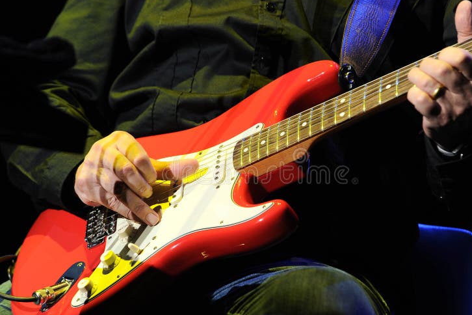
Edge to edge, how wide is the cable jack plug at pixel column 52, row 292 (metres)? A rough figure will do. Format: JSON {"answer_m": 0.02}
How far into the scene is the cable jack plug at pixel column 52, row 292, counting from the camera (metres)? A rough figure will do. Format: JSON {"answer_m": 0.78}
How long is the white pickguard at pixel column 183, row 211 please (metres)? A rough figure will do. Format: JSON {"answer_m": 0.29}
